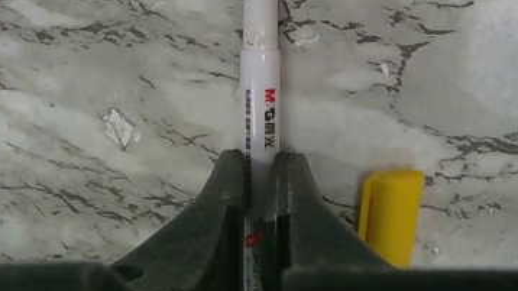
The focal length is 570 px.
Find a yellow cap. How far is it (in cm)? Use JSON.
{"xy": [392, 194], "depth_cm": 14.3}
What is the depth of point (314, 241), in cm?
8.6
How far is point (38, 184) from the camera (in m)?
0.159
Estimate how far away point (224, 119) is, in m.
0.152
